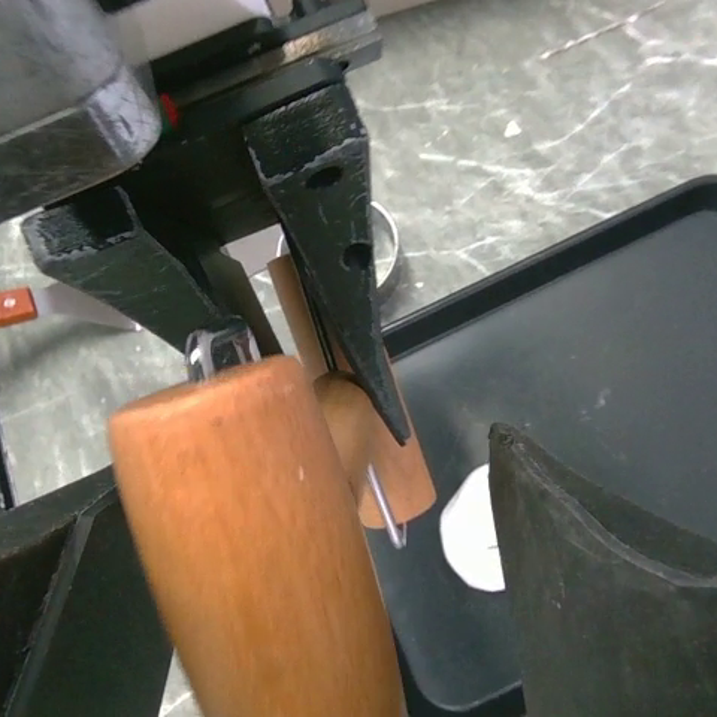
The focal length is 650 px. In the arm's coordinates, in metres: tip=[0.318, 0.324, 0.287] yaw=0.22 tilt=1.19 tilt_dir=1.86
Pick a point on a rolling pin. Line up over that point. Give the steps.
Rolling pin: at (239, 507)
Going straight down, the gripper lands at: (346, 436)
Offset right in the image ≈ -0.005 m
Offset up in the image ≈ -0.020 m
Image right, in the arm's axes = (cos(yaw), sin(yaw)) = (cos(0.22), sin(0.22)) = (0.976, 0.218)
Image up, in the arm's axes = (-sin(yaw), cos(yaw)) = (-0.218, 0.976)
Move = offset right × image right + offset up × image up = -0.005 × (0.976, 0.218) + (-0.020) × (-0.218, 0.976) = (-0.001, -0.021) m
Goal = tip + move = (0.318, 0.324) + (-0.001, -0.021) = (0.317, 0.303) m
Length of the move = √((-0.001)² + (-0.021)²) = 0.021 m
Lined up before moving (within 0.02 m)? 0.021 ≥ 0.02, so no
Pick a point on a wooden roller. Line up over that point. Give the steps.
Wooden roller: at (398, 459)
Going straight down, the gripper lands at: (346, 436)
Offset right in the image ≈ 0.003 m
Offset up in the image ≈ 0.004 m
Image right, in the arm's axes = (cos(yaw), sin(yaw)) = (cos(0.22), sin(0.22)) = (0.976, 0.218)
Image up, in the arm's axes = (-sin(yaw), cos(yaw)) = (-0.218, 0.976)
Move = offset right × image right + offset up × image up = 0.003 × (0.976, 0.218) + 0.004 × (-0.218, 0.976) = (0.002, 0.005) m
Goal = tip + move = (0.318, 0.324) + (0.002, 0.005) = (0.320, 0.329) m
Length of the move = √(0.002² + 0.005²) = 0.005 m
Lined up before moving (within 0.02 m)? 0.005 < 0.02, so yes
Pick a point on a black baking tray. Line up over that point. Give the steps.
Black baking tray: at (678, 354)
Going straight down, the gripper lands at: (346, 436)
Offset right in the image ≈ 0.155 m
Offset up in the image ≈ 0.101 m
Image right, in the arm's axes = (cos(yaw), sin(yaw)) = (cos(0.22), sin(0.22)) = (0.976, 0.218)
Image up, in the arm's axes = (-sin(yaw), cos(yaw)) = (-0.218, 0.976)
Move = offset right × image right + offset up × image up = 0.155 × (0.976, 0.218) + 0.101 × (-0.218, 0.976) = (0.129, 0.132) m
Goal = tip + move = (0.318, 0.324) + (0.129, 0.132) = (0.447, 0.456) m
Length of the move = √(0.129² + 0.132²) = 0.185 m
Lined up before moving (within 0.02 m)? 0.185 ≥ 0.02, so no
